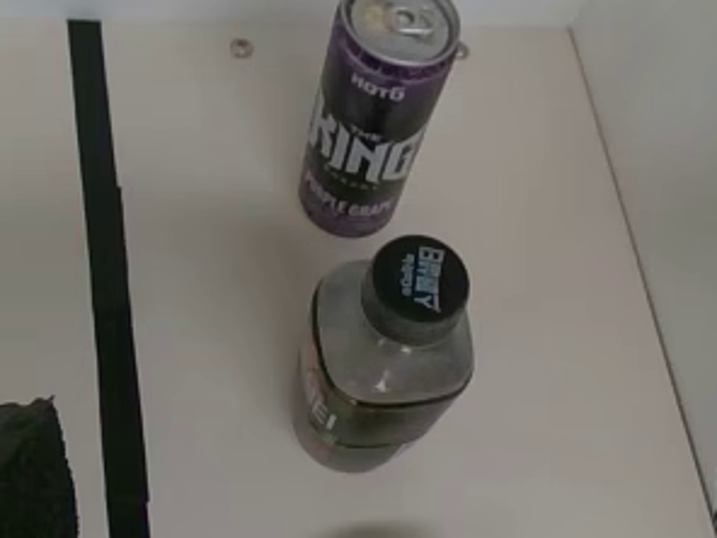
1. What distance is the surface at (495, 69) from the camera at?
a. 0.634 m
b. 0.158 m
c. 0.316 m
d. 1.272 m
a
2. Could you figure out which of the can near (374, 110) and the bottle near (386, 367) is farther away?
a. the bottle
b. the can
b
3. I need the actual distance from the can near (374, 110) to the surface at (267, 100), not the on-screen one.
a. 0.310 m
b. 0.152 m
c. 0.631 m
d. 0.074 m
b
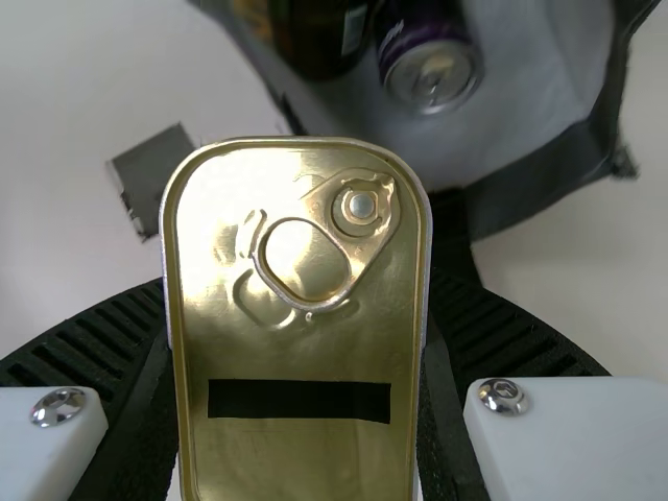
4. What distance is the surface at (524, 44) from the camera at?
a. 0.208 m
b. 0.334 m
a
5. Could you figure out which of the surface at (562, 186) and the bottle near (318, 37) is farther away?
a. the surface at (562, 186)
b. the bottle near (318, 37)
b
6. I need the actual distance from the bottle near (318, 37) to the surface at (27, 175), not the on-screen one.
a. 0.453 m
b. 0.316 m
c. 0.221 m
c
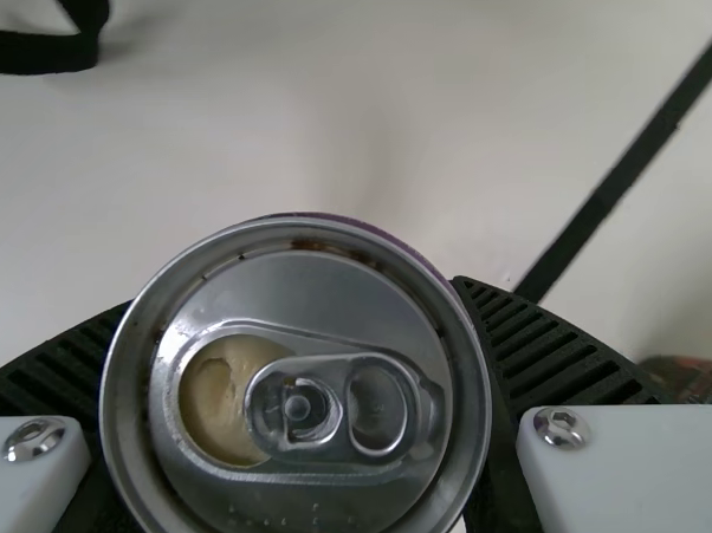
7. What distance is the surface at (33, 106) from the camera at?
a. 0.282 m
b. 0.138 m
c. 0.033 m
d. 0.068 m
a
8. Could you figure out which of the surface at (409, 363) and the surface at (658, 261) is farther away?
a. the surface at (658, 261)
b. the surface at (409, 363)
a
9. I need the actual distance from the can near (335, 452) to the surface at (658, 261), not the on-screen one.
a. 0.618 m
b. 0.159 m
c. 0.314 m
c
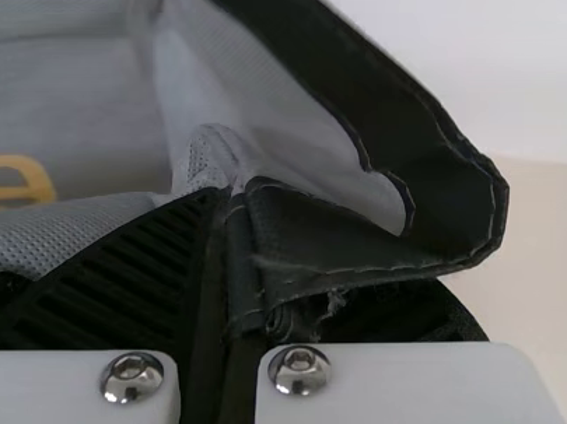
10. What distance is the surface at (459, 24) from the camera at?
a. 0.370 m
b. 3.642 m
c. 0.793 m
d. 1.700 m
a
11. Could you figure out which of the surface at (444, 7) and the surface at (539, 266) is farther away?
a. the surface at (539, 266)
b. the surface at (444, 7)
a
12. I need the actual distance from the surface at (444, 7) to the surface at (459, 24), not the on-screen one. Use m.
0.018 m.
